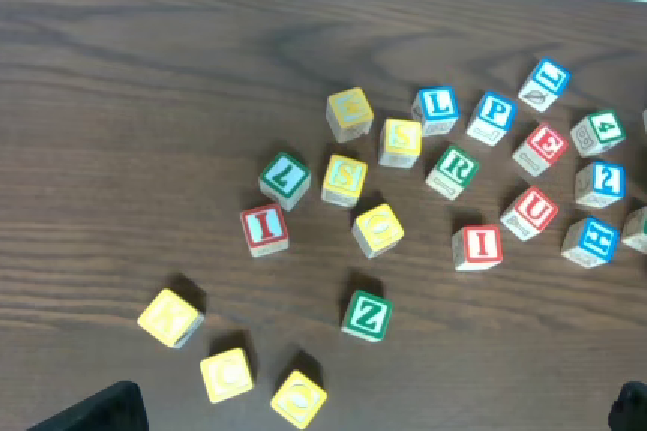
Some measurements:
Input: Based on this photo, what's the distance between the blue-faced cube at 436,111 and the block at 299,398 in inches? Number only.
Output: 10.0
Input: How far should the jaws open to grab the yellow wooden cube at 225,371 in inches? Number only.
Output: 1.2
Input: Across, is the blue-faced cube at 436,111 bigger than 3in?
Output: No.
